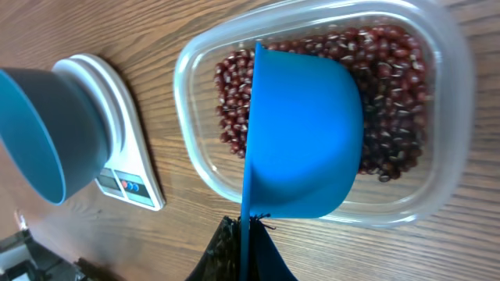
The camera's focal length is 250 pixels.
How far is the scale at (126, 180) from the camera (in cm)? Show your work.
Physical span: about 21.9 cm
Opposite edges: (80, 54), (139, 205)
Span in pixels = sqrt((139 - 80)^2 + (205 - 54)^2) = 162 px
Distance from the camera = focal length * physical span / span in pixels = 250 * 21.9 / 162 = 33.8 cm
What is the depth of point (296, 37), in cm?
16.2
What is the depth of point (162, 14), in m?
0.251
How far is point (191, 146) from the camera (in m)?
0.185
